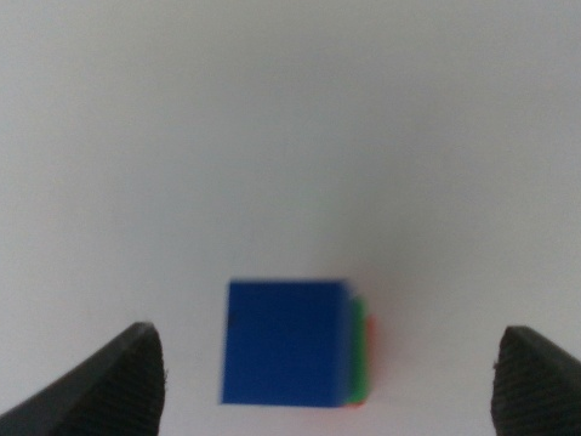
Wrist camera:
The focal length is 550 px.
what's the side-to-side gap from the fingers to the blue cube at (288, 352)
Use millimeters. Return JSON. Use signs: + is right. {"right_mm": -10}
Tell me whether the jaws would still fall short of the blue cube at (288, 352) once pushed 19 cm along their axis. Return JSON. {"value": false}
